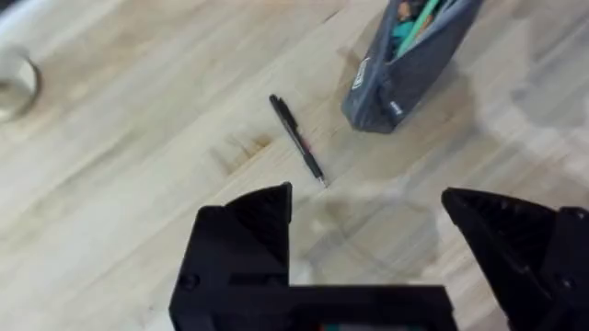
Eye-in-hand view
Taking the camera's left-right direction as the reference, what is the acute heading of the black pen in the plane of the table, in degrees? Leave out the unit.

61

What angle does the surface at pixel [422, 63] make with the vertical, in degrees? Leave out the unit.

26

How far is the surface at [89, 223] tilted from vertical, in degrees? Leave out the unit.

90

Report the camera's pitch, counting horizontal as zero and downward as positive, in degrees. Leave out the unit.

79

